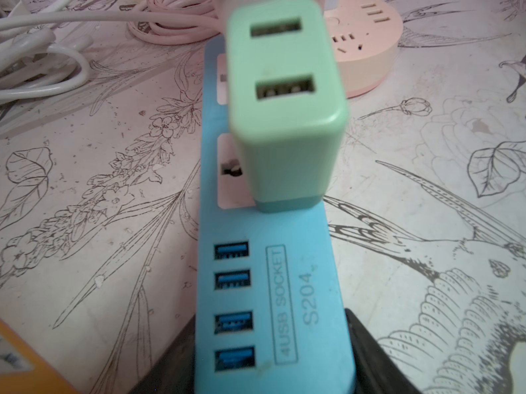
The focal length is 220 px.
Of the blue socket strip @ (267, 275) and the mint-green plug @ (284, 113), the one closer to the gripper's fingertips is the blue socket strip.
